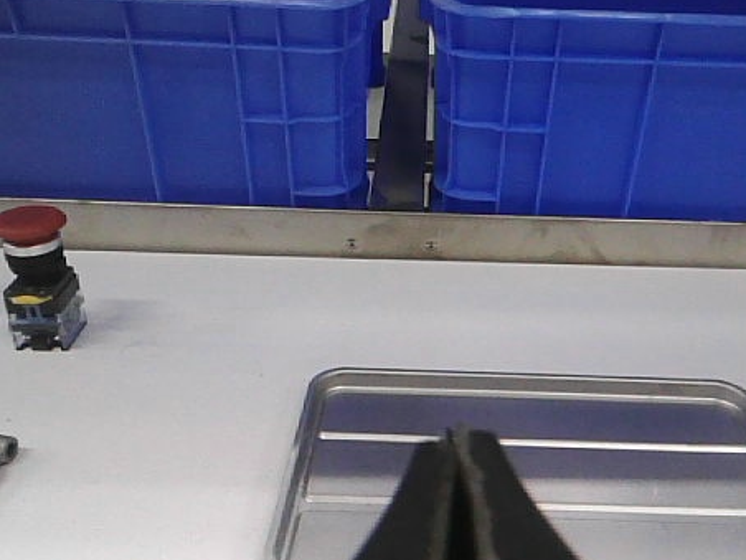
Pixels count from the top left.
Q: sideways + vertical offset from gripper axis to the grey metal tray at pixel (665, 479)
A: 10.2 cm to the right, 15.6 cm down
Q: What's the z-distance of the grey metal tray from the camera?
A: approximately 38.8 cm
